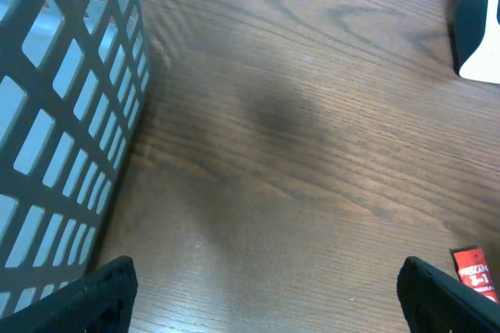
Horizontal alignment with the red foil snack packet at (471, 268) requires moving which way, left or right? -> right
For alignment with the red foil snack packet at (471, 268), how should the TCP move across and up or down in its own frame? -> right 21.0 cm, then down 15.4 cm
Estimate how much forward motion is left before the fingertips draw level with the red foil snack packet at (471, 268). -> 15.6 cm
